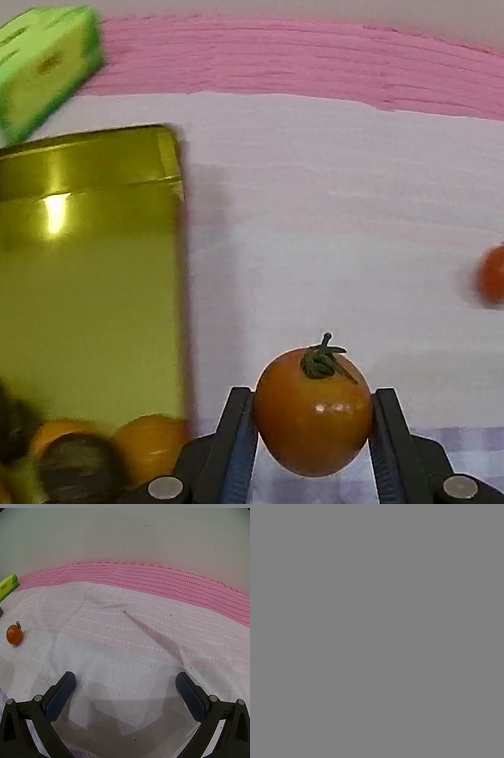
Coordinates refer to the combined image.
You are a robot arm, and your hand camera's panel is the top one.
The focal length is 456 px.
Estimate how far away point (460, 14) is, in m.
0.394
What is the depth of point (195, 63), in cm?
35.6
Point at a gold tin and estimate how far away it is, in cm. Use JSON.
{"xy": [21, 255], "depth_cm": 23.5}
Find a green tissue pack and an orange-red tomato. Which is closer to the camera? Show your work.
Green tissue pack: at (21, 72), depth: about 25.7 cm
Orange-red tomato: at (313, 418), depth: about 10.2 cm
Comparison: 10.2 < 25.7
Closer to the camera: orange-red tomato
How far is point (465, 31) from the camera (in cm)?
41.0
